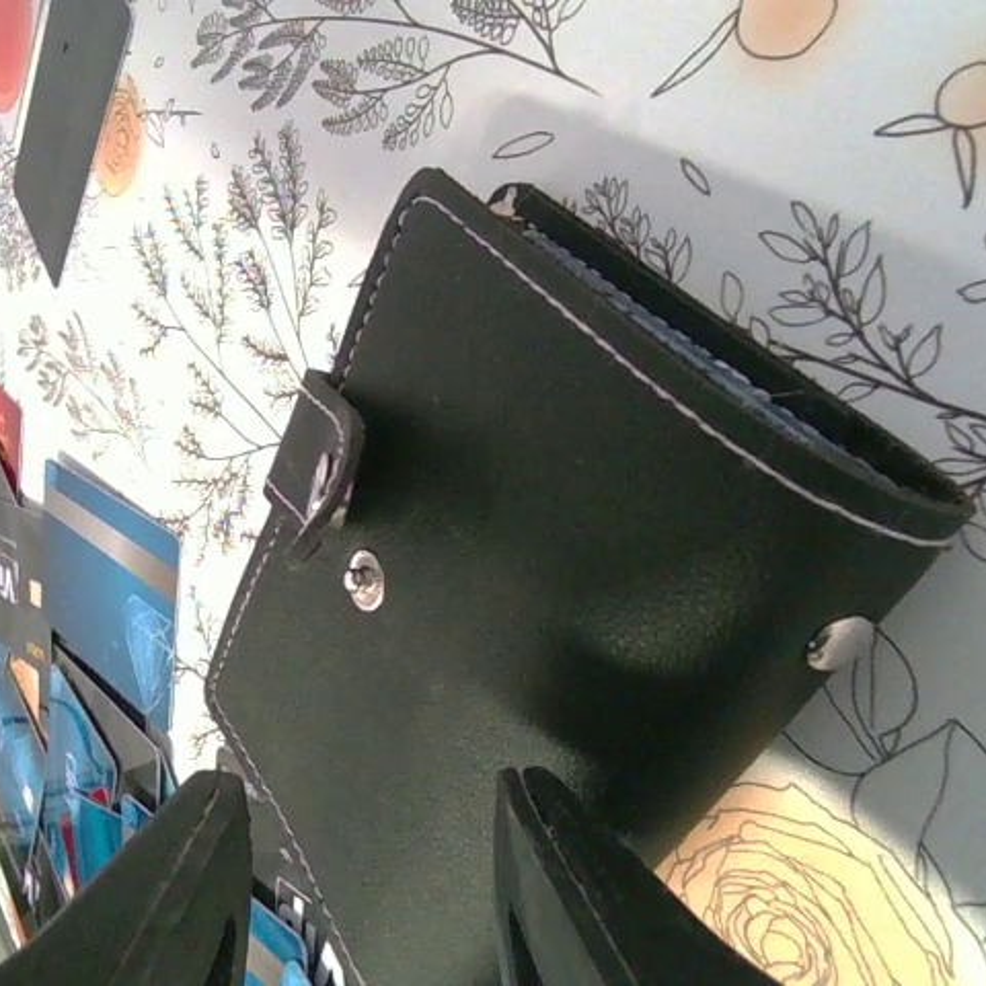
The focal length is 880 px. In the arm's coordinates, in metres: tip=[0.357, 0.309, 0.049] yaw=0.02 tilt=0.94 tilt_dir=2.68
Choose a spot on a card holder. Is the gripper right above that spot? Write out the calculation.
Card holder: pixel (600, 535)
Spot straight below the gripper: (507, 773)
Offset right in the image ≈ 0.015 m
Offset up in the image ≈ 0.030 m
Image right, in the arm's axes = (cos(yaw), sin(yaw)) = (cos(0.02), sin(0.02)) = (1.000, 0.020)
Image up, in the arm's axes = (-sin(yaw), cos(yaw)) = (-0.020, 1.000)
Move = offset right * image right + offset up * image up = 0.015 * (1.000, 0.020) + 0.030 * (-0.020, 1.000) = (0.014, 0.030) m
Goal = tip + move = (0.357, 0.309) + (0.014, 0.030) = (0.371, 0.339) m
Distance to move = sqrt(0.014^2 + 0.030^2) = 0.033 m
Lined up (within 0.02 m)? 0.033 >= 0.02, so no
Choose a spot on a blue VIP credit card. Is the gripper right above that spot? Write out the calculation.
Blue VIP credit card: pixel (109, 543)
Spot straight below the gripper: (507, 773)
Offset right in the image ≈ -0.163 m
Offset up in the image ≈ 0.015 m
Image right, in the arm's axes = (cos(yaw), sin(yaw)) = (cos(0.02), sin(0.02)) = (1.000, 0.020)
Image up, in the arm's axes = (-sin(yaw), cos(yaw)) = (-0.020, 1.000)
Move = offset right * image right + offset up * image up = -0.163 * (1.000, 0.020) + 0.015 * (-0.020, 1.000) = (-0.163, 0.012) m
Goal = tip + move = (0.357, 0.309) + (-0.163, 0.012) = (0.194, 0.321) m
Distance to move = sqrt((-0.163)^2 + 0.012^2) = 0.163 m
Lined up (within 0.02 m)? 0.163 >= 0.02, so no
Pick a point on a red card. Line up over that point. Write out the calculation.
Red card: pixel (1, 411)
Spot straight below the gripper: (507, 773)
Offset right in the image ≈ -0.261 m
Offset up in the image ≈ 0.055 m
Image right, in the arm's axes = (cos(yaw), sin(yaw)) = (cos(0.02), sin(0.02)) = (1.000, 0.020)
Image up, in the arm's axes = (-sin(yaw), cos(yaw)) = (-0.020, 1.000)
Move = offset right * image right + offset up * image up = -0.261 * (1.000, 0.020) + 0.055 * (-0.020, 1.000) = (-0.262, 0.050) m
Goal = tip + move = (0.357, 0.309) + (-0.262, 0.050) = (0.095, 0.359) m
Distance to move = sqrt((-0.262)^2 + 0.050^2) = 0.267 m
Lined up before the move (within 0.02 m)? 0.267 >= 0.02, so no
